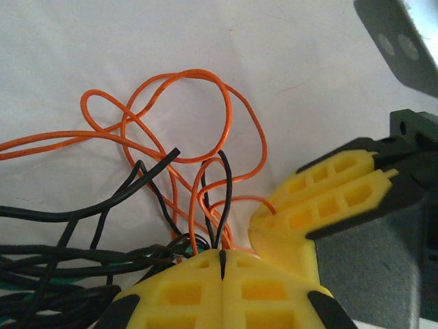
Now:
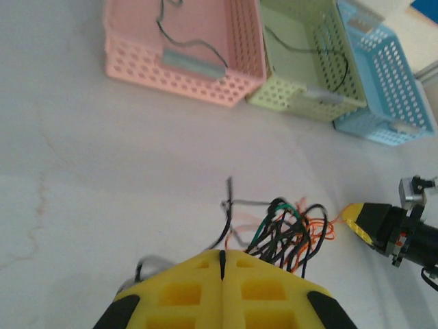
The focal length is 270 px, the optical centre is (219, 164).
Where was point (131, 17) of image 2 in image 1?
out of view
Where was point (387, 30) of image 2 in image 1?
out of view
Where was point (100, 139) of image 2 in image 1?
out of view
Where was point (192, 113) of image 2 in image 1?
out of view
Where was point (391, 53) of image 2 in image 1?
out of view
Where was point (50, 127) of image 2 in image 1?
out of view
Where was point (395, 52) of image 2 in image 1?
out of view
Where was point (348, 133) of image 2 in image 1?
out of view
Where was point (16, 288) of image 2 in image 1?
out of view
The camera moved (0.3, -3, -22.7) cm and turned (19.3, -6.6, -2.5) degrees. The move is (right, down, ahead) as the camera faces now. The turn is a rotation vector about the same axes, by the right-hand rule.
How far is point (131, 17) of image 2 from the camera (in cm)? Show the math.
Match in image 1: out of view, so can't triangulate
Estimated depth: about 40.0 cm
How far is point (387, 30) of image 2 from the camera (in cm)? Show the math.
Match in image 1: out of view, so can't triangulate
Estimated depth: about 64.2 cm
